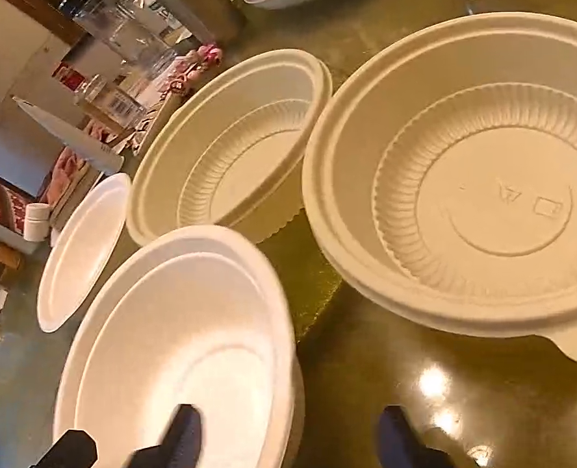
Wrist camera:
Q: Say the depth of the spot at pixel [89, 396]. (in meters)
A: The spot at pixel [89, 396] sits about 0.181 meters away.
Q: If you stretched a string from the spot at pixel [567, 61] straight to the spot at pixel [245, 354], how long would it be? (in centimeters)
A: It comes to 20.1 centimeters.
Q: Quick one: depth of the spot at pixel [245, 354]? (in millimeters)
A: 182 millimeters, roughly.
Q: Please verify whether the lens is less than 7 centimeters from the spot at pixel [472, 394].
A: No.
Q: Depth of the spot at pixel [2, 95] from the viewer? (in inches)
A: Approximately 57.0 inches.
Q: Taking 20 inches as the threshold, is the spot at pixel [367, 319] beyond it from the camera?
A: No.
